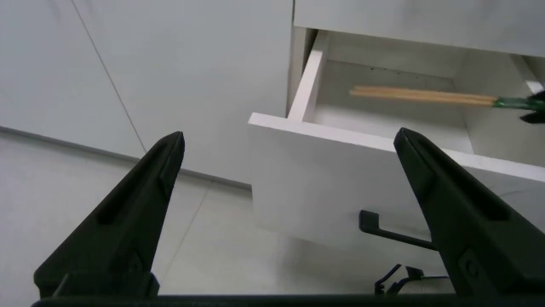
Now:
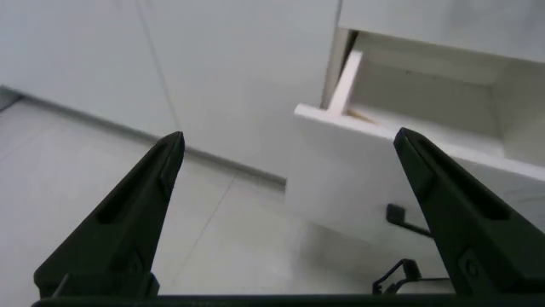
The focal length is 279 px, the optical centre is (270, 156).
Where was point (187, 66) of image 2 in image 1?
[141, 78]
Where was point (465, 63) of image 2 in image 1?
[427, 56]
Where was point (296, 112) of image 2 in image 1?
[250, 121]
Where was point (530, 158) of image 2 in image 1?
[496, 147]
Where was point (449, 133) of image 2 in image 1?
[417, 128]
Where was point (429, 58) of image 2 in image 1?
[392, 53]
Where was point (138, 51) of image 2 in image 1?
[86, 65]
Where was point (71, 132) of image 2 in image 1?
[25, 157]
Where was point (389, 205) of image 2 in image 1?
[362, 212]
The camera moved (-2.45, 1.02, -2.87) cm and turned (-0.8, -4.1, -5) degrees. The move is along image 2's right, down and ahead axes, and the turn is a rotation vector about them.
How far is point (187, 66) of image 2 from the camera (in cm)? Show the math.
Same point in image 1: (141, 78)
Lens distortion: small
Corrected for the turn = (141, 78) rotated by (0.8, 4.1, 5) degrees = (171, 66)
Disparity in x = 171 − 187 = -16 px
Pixels from centre = 171 − 270 = -99 px
Depth = (focal length × move right − pixels from centre × move ahead) / disparity = (279 × (-2.45) − (-99) × (-2.87)) / (-16) = (-683.55 − 284.13) / (-16) = -967.68 / (-16) = 60.5 cm
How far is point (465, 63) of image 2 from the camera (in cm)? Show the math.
Same point in image 1: (427, 56)
Lens distortion: small
Corrected for the turn = (427, 56) rotated by (0.8, 4.1, 5) degrees = (464, 63)
Disparity in x = 464 − 465 = -1 px, too small to triangulate
Estimated depth ≈ 60.5 cm
